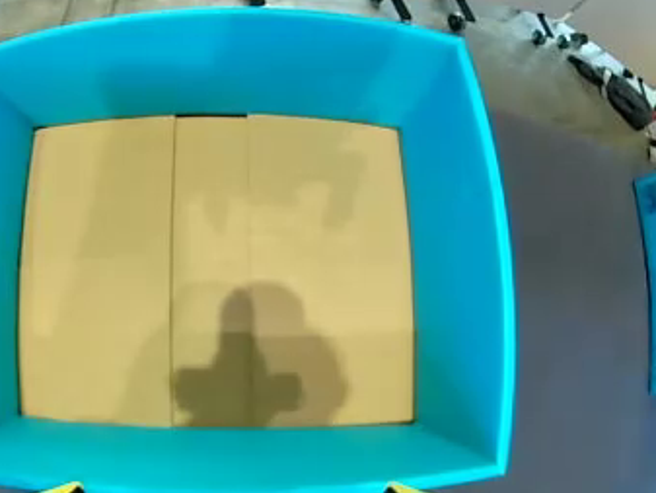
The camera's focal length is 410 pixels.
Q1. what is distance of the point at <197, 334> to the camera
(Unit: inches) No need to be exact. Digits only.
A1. 13

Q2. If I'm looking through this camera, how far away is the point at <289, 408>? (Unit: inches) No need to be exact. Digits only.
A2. 13

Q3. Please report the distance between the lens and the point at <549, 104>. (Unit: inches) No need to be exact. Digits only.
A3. 64

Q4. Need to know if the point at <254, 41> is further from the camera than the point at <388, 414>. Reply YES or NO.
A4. NO

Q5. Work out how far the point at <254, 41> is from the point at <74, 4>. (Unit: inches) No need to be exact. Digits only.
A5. 61

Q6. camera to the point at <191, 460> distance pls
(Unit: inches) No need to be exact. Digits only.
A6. 9

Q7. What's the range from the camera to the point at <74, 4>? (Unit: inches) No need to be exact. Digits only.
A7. 48

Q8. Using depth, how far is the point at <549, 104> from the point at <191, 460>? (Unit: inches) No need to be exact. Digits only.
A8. 78

